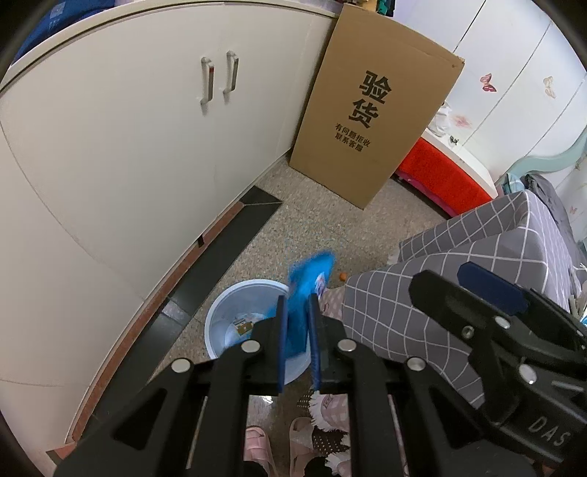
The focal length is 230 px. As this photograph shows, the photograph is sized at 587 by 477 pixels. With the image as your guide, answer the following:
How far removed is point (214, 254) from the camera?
30.87 inches

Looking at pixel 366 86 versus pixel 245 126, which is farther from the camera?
pixel 366 86

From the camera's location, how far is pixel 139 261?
0.466m

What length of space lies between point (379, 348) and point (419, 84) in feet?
2.543

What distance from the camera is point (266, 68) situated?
1.462ft

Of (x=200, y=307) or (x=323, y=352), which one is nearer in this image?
(x=323, y=352)

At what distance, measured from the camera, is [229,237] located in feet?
2.726

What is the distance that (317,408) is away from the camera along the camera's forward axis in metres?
0.304

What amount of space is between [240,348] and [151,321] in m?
0.742

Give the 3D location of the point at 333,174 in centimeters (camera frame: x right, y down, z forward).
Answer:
(17.2, -32.9, 99.5)

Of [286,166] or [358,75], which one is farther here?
[286,166]

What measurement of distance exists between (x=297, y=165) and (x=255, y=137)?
423 mm

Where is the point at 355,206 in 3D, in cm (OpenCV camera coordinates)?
(29.1, -19.0, 106.5)

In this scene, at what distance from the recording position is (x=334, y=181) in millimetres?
1021

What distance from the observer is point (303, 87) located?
701mm

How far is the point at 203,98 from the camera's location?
0.354m

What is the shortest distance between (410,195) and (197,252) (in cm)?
121.2

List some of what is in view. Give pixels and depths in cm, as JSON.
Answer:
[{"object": "blue snack wrapper", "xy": [306, 284], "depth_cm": 12.4}, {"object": "tall cardboard box", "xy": [374, 110], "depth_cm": 67.9}]
